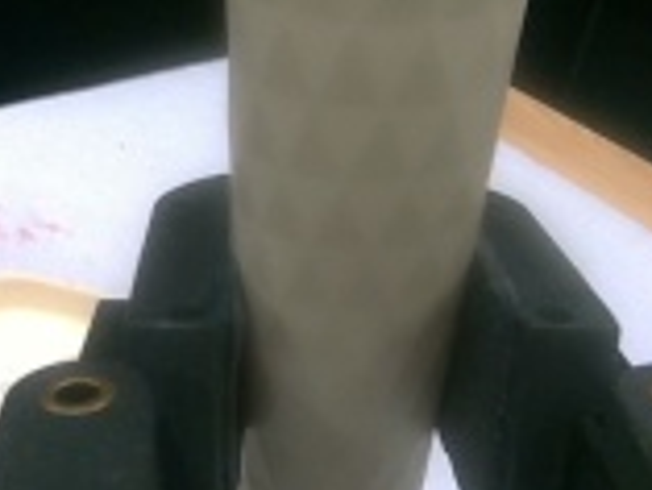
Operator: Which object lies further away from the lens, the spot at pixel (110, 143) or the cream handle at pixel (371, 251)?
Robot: the spot at pixel (110, 143)
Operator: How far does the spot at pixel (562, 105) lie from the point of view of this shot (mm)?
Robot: approx. 1575 millimetres
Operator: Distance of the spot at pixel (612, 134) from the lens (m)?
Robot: approx. 1.620 metres
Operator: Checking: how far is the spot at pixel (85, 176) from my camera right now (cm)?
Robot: approx. 46.5 centimetres
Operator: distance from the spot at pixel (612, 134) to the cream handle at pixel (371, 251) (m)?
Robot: approx. 1.628 metres
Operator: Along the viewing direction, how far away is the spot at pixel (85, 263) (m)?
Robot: approx. 0.406 metres
